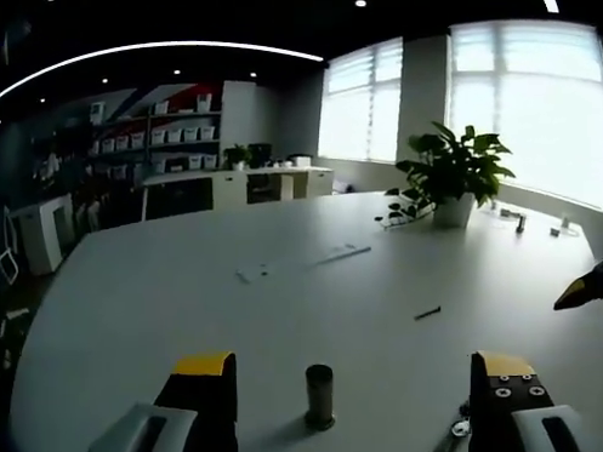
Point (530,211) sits 49 inches from the camera.
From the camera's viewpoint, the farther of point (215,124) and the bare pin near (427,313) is point (215,124).
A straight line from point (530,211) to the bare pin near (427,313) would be 67 inches long.
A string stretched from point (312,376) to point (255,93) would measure 234 inches.
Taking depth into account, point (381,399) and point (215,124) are 218 inches apart.
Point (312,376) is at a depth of 6 inches.
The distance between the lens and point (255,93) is 202 inches.
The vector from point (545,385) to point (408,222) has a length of 27 inches.
